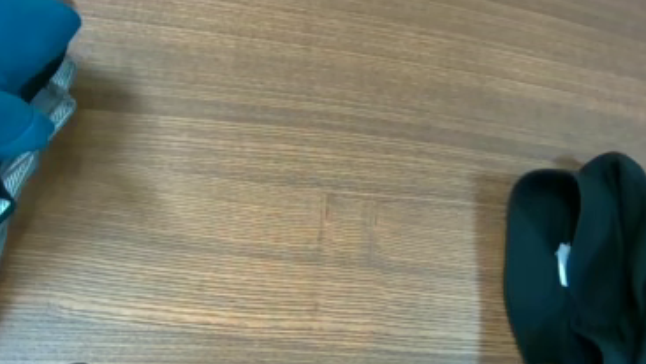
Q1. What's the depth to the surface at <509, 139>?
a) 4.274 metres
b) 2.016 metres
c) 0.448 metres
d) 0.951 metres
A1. c

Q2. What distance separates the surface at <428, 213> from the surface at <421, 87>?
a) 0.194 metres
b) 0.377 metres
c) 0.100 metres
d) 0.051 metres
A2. c

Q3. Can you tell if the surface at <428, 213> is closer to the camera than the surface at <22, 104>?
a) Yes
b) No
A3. b

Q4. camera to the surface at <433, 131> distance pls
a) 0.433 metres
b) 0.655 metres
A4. a

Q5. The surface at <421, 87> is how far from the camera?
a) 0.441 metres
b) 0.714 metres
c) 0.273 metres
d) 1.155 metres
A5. a

